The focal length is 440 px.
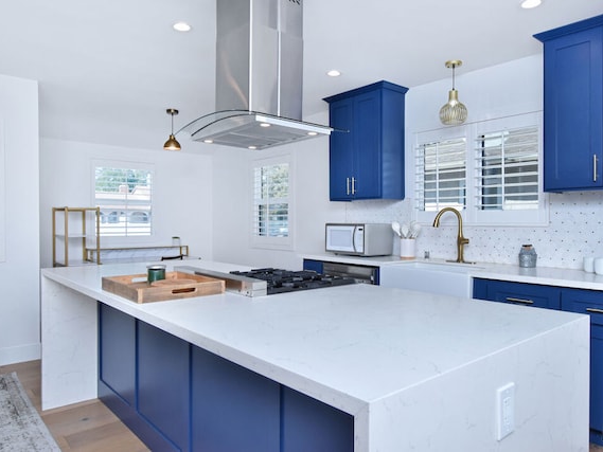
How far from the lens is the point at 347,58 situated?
10.9ft

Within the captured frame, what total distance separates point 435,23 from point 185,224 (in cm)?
476

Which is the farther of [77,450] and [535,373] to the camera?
[77,450]

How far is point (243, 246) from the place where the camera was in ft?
20.3

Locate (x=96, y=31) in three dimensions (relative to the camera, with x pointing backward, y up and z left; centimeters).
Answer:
(-291, 127, 133)

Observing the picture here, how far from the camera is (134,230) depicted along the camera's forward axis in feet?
19.9

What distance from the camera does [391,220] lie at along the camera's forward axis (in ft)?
13.8

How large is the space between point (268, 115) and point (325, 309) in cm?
96

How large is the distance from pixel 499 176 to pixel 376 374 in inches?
115

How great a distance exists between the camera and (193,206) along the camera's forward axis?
21.8 feet

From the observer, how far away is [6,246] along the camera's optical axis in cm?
381

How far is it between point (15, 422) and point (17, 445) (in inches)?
12.6

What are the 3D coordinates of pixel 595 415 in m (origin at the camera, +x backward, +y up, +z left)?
(-2.39, -1.06, -1.63)

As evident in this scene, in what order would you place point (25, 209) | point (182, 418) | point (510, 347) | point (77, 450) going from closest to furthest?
point (510, 347) < point (182, 418) < point (77, 450) < point (25, 209)

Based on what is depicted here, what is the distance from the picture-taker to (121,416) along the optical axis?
2.67 metres

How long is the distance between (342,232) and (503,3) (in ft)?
7.09

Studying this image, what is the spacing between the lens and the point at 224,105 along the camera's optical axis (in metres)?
2.33

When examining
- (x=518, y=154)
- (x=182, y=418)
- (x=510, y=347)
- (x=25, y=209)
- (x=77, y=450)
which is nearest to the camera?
(x=510, y=347)

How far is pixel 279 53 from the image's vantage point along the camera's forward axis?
2.25m

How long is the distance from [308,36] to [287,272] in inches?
63.3

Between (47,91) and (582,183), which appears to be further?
(47,91)

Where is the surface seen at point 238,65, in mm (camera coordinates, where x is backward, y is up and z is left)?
(-2224, 811, 314)

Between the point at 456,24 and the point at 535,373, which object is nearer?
the point at 535,373
